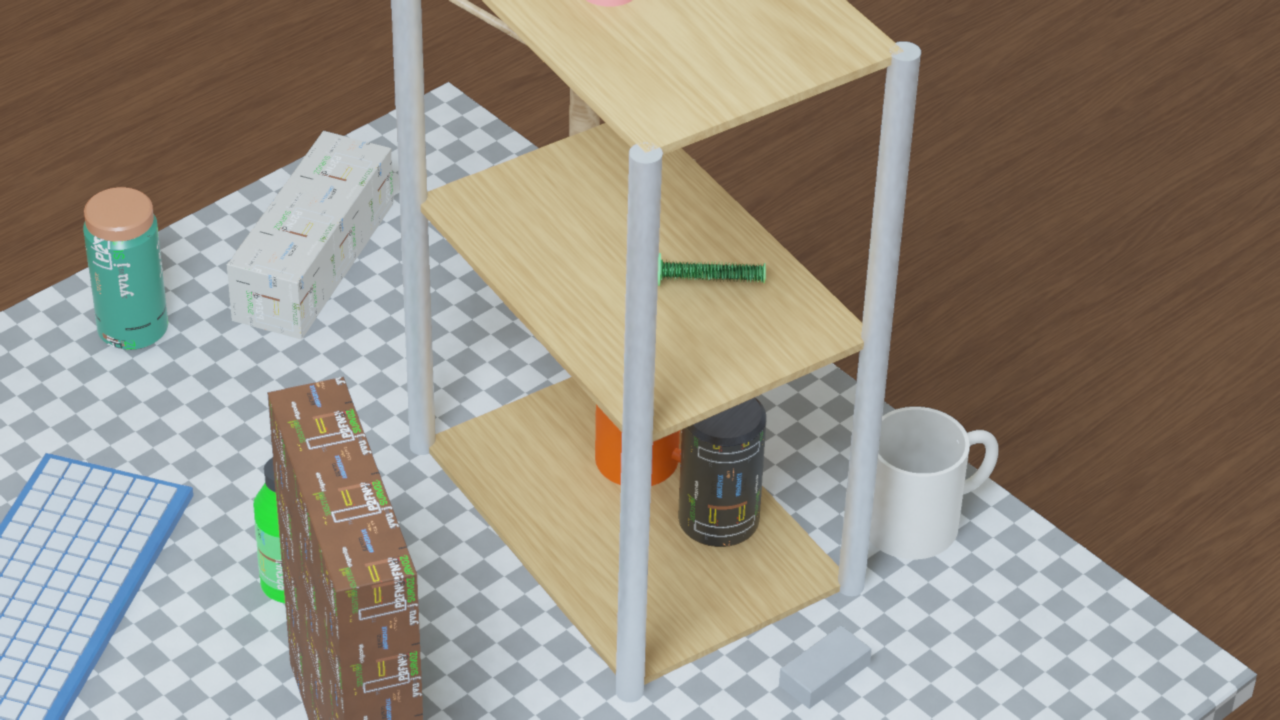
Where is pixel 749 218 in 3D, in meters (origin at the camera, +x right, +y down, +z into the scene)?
(0.084, -0.109, 2.334)

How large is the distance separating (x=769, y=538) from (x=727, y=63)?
530 mm

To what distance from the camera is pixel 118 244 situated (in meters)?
2.52

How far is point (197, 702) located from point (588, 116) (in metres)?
0.62

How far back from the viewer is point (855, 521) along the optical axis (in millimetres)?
2356

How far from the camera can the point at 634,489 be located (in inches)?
85.40

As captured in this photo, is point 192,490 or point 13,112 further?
point 13,112

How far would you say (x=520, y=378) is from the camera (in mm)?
2590

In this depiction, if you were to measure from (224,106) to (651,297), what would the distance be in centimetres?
191.4

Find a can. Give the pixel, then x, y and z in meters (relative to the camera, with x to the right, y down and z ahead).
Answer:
(723, 475), at (0.065, 0.090, 2.379)

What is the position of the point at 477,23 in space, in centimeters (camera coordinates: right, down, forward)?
(-21.4, -44.4, 400.5)

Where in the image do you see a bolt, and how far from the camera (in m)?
(711, 271), 2.264 m

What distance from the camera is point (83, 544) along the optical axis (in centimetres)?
241.3

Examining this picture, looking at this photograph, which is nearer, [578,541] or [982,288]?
[578,541]

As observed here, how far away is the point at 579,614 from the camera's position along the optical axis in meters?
2.38

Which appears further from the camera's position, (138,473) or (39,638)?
(138,473)

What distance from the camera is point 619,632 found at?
2.28m

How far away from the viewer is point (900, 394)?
3.50 meters

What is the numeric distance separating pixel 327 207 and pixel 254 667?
48.0 cm
